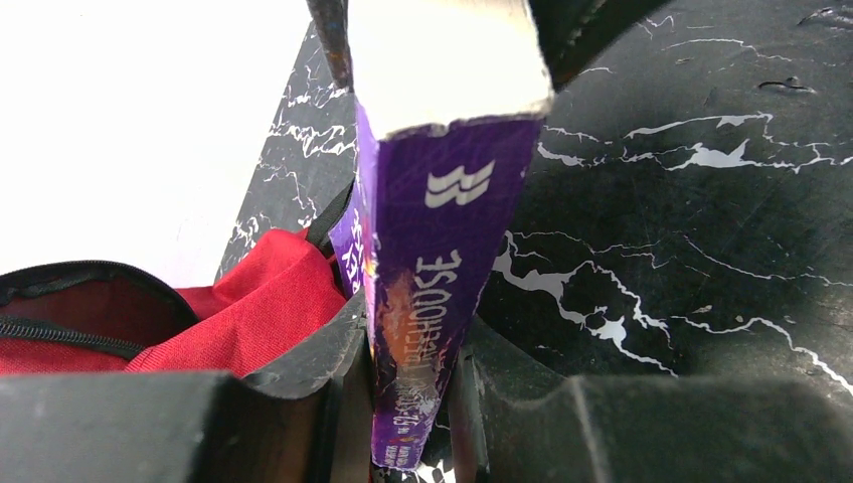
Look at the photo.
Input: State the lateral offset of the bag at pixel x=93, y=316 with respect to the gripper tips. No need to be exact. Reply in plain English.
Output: 7 inches left.
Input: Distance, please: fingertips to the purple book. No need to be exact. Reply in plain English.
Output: Distance is 4 inches.
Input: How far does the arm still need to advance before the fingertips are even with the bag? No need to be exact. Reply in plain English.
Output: That'd be 2 inches.
